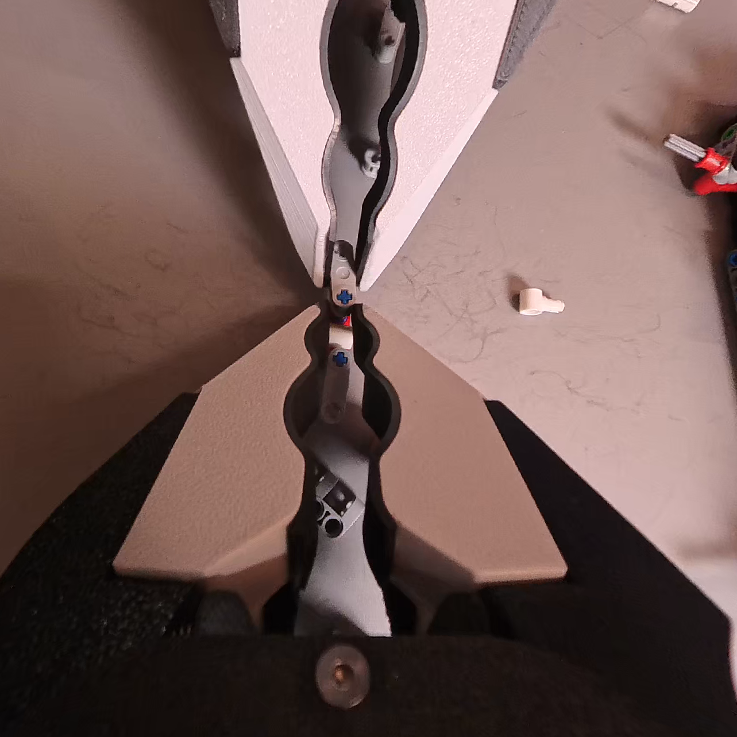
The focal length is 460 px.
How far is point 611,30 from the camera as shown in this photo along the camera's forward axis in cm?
20.0

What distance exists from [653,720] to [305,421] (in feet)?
0.242

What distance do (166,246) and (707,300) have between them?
207 mm

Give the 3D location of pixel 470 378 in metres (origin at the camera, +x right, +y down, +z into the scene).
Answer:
(0.036, 0.003, 0.168)

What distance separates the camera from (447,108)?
111mm

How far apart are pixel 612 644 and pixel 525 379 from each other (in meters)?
0.119

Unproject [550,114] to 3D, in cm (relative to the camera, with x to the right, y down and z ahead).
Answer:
(7.4, -10.5, 18.9)

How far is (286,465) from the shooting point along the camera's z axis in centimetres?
8.0

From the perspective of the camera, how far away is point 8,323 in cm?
14.2

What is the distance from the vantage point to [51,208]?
0.488 ft

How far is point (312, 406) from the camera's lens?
4.17 inches

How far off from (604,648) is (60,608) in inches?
2.66

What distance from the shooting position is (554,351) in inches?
6.89

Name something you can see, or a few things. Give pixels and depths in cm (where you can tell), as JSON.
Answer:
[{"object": "white bush", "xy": [339, 337]}, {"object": "darker grey liftarm", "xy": [334, 388], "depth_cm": 15.8}, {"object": "loose white connector", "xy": [537, 301], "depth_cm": 16.8}]

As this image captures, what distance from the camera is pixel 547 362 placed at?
6.84 inches
